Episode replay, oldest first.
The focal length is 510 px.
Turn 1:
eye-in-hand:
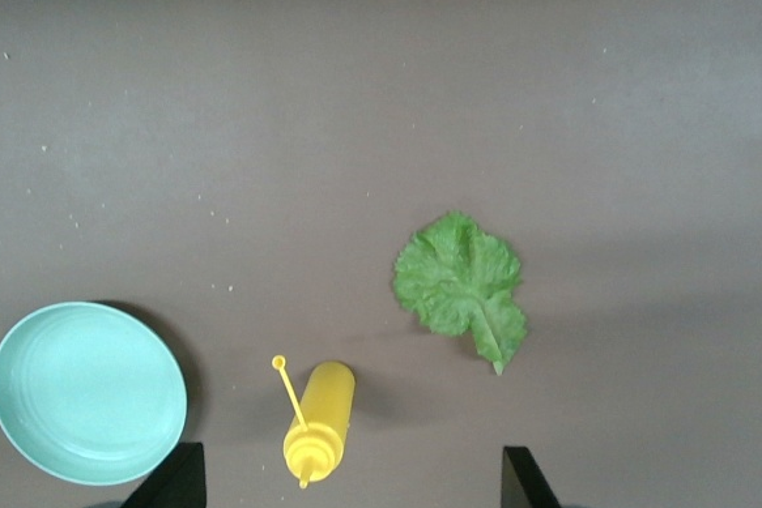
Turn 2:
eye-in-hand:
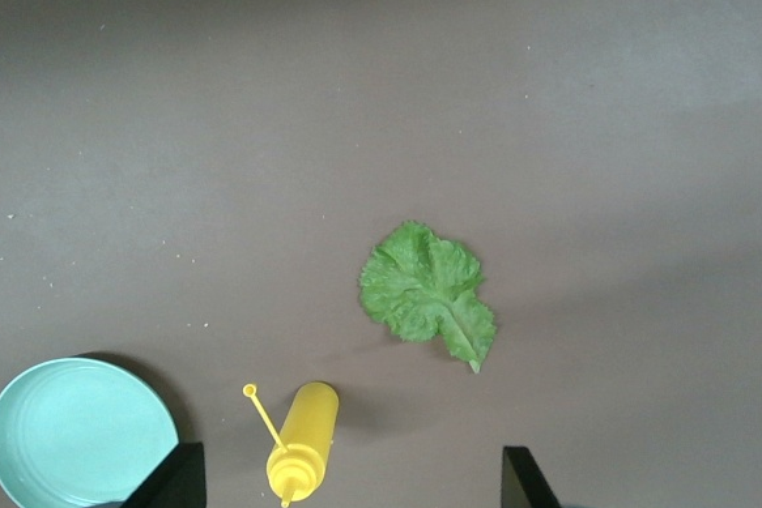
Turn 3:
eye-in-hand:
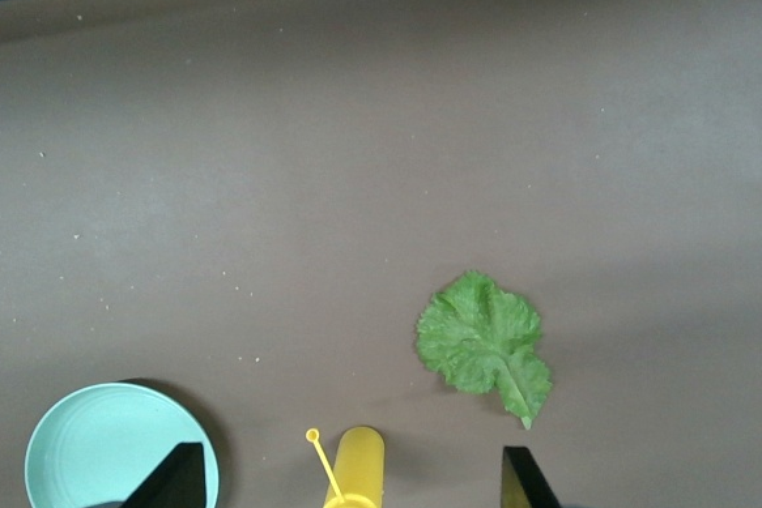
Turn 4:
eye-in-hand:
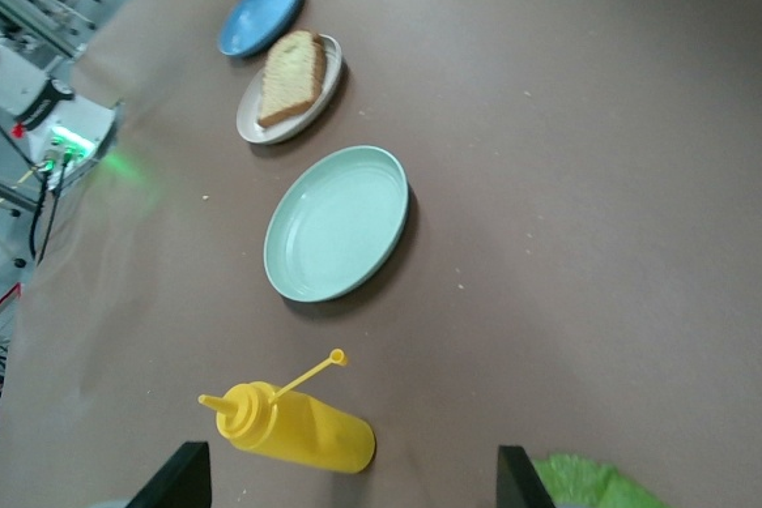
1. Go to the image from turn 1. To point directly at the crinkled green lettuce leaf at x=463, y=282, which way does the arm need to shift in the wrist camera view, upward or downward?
up
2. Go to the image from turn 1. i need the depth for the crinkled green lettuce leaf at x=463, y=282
50.1 cm
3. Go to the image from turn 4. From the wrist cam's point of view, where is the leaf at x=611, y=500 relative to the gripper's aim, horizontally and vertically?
right 15.4 cm / down 10.6 cm
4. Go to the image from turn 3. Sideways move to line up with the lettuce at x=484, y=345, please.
right 10.7 cm
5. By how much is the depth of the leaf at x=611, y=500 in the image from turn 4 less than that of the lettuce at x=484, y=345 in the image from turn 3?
18.3 cm
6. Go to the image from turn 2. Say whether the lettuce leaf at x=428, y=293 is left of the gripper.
no
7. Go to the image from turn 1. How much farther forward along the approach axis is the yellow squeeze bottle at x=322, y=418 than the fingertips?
23.8 cm
